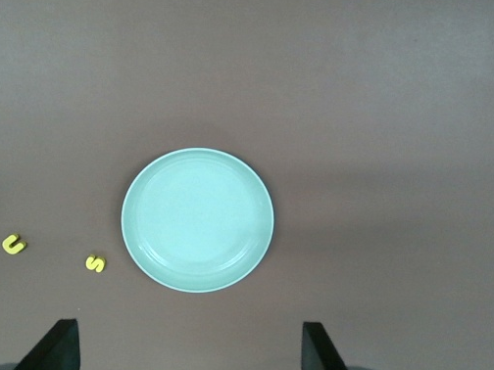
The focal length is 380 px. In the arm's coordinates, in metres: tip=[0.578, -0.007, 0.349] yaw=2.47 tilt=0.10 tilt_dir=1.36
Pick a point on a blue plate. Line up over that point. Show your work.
Blue plate: at (198, 209)
Spot straight below the gripper: (195, 183)
Error right in the picture ≈ 0.002 m
Error up in the picture ≈ -0.037 m
Picture right, in the arm's axes = (cos(yaw), sin(yaw)) = (cos(2.47), sin(2.47)) = (-0.783, 0.622)
Picture up, in the arm's axes = (-sin(yaw), cos(yaw)) = (-0.622, -0.783)
Move = error right × picture right + error up × picture up = 0.002 × (-0.783, 0.622) + (-0.037) × (-0.622, -0.783) = (0.021, 0.030) m
New position = tip + move = (0.578, -0.007) + (0.021, 0.030) = (0.599, 0.023) m
Length of the move = √(0.021² + 0.030²) = 0.037 m
Lined up before moving (within 0.02 m)? 0.037 ≥ 0.02, so no
